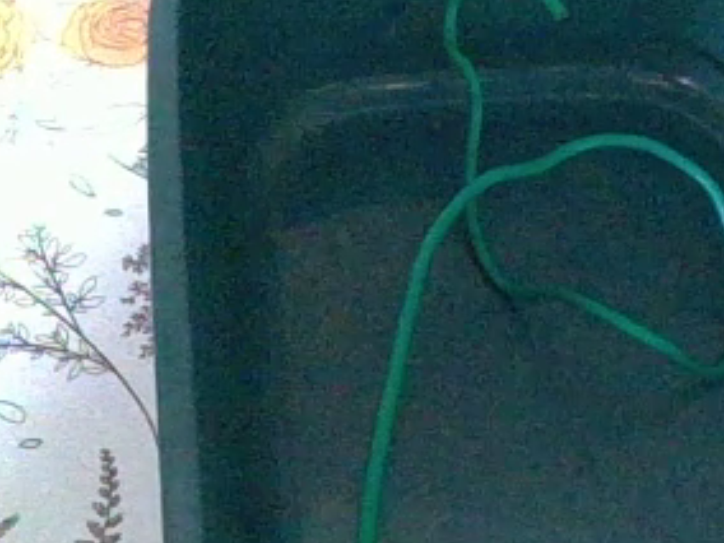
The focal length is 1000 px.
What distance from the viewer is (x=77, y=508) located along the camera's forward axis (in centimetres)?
21.3

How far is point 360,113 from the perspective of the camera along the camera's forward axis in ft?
0.853

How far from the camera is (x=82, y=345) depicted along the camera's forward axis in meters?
0.232

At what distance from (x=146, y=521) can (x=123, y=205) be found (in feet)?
0.259

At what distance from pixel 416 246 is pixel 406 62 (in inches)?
1.97

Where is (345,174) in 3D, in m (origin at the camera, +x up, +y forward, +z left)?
(0.024, 0.252, 0.003)

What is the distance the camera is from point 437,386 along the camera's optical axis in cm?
22.5

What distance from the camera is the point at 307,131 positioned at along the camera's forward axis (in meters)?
0.256

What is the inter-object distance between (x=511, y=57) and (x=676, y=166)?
0.173 feet

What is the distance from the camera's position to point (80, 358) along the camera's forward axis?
0.754 ft

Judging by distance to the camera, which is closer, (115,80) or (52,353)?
(52,353)

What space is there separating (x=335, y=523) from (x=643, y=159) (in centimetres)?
12.6

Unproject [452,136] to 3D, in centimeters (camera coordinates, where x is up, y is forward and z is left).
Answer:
(3.5, 26.0, -2.4)

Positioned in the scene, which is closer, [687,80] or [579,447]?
[579,447]

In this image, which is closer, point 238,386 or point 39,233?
point 238,386

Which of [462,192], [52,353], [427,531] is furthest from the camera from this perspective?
[462,192]

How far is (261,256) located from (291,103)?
42 millimetres

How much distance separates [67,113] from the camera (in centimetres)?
26.4

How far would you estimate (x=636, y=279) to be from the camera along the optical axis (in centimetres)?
24.1

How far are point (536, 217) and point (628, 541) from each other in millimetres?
84

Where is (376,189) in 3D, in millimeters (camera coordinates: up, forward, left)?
(20, 250, -4)

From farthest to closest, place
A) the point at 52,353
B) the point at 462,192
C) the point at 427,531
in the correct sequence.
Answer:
the point at 462,192 > the point at 52,353 > the point at 427,531

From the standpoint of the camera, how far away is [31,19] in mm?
279
